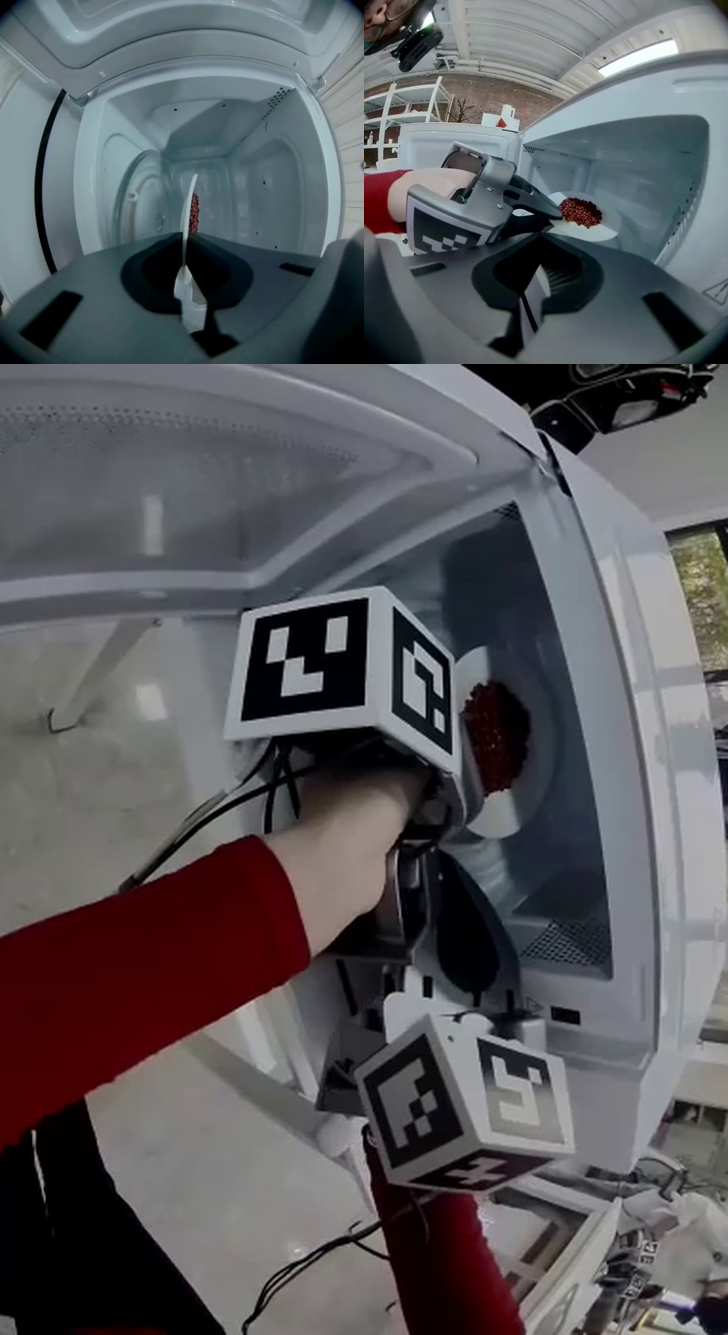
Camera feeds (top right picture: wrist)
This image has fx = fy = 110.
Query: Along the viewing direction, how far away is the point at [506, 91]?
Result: 163.7 cm
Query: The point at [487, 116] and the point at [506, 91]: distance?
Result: 95.9 cm
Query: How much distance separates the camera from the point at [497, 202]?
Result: 8.0 cm
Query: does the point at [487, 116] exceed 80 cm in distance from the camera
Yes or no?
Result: yes
